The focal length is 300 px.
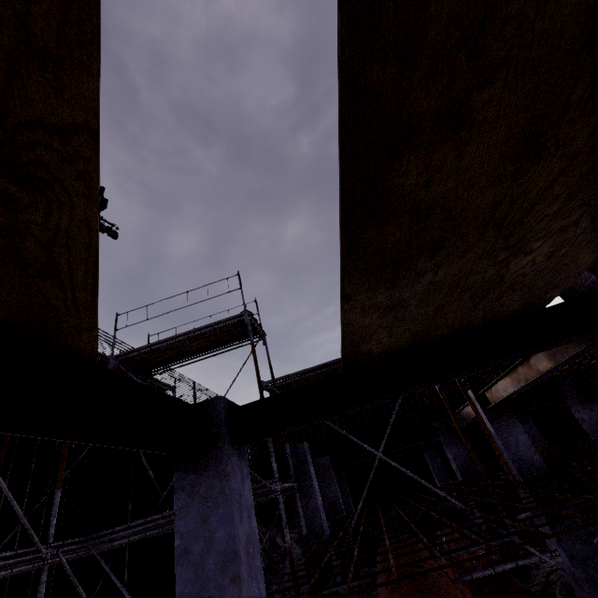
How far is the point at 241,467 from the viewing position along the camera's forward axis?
3.38m

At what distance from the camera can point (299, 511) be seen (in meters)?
6.65

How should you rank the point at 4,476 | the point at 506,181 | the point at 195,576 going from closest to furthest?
the point at 506,181 → the point at 195,576 → the point at 4,476

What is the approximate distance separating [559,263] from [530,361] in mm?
3631

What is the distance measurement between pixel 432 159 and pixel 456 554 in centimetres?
753

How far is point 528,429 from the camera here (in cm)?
1506

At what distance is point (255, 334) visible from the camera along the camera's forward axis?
9031mm

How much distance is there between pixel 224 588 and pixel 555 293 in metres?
4.20

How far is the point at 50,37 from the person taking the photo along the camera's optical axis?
0.74 metres

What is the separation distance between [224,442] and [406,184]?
9.99 feet

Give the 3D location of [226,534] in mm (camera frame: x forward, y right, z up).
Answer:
(2783, -674, -2196)

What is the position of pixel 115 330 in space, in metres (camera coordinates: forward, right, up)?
(8.45, -5.19, -0.88)

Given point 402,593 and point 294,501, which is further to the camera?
point 294,501

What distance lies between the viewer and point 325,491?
37.0 ft

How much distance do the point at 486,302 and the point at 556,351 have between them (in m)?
2.95

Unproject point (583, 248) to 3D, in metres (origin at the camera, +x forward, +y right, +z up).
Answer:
(2.40, 2.28, 0.41)

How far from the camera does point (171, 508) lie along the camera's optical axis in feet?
36.2

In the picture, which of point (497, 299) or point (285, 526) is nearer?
point (497, 299)

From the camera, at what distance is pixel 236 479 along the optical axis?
3.17 meters

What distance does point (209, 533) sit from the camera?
2816 mm

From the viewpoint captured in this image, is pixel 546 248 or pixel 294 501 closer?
pixel 546 248

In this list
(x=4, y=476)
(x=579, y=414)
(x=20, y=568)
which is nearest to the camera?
(x=20, y=568)

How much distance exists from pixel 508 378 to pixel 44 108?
7630 mm
